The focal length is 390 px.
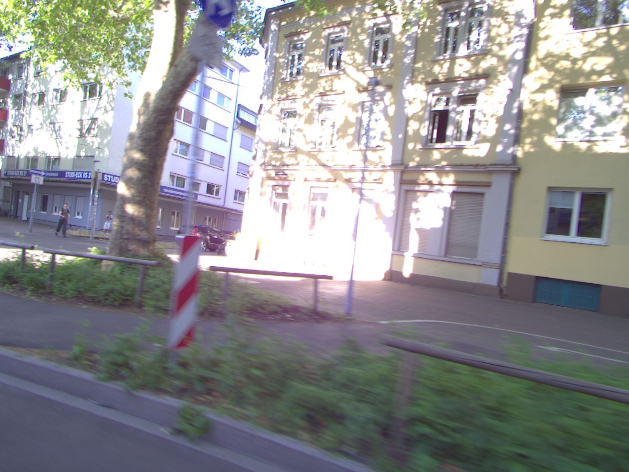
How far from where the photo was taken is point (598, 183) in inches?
521

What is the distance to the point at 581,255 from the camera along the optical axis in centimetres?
1333

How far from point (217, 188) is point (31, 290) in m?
33.7

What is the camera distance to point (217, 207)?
37872mm

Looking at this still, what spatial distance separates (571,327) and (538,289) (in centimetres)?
447

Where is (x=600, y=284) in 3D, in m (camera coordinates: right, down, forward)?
(9.30, 1.52, 13.00)

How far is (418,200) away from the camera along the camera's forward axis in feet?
54.0

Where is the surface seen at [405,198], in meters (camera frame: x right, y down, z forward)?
(3.86, -1.51, 16.71)

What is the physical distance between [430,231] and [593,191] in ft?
17.8

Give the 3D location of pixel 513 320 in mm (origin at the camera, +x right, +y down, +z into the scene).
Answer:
(5053, 2066, 10033)

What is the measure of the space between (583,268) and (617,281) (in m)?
0.94

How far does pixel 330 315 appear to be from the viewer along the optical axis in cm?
755

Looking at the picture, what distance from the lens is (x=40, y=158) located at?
3277 cm

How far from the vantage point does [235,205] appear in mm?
40118

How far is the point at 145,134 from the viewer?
850 cm

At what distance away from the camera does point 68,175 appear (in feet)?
89.6

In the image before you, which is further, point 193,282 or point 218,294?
point 218,294

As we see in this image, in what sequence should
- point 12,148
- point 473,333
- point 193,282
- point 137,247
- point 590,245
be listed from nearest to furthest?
1. point 193,282
2. point 473,333
3. point 137,247
4. point 590,245
5. point 12,148

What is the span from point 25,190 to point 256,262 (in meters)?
27.1

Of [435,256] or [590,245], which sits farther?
[435,256]

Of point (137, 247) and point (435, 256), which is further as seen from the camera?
point (435, 256)

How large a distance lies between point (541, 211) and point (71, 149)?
32.4m

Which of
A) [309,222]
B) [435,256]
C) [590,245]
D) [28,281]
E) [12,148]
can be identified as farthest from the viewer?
[12,148]
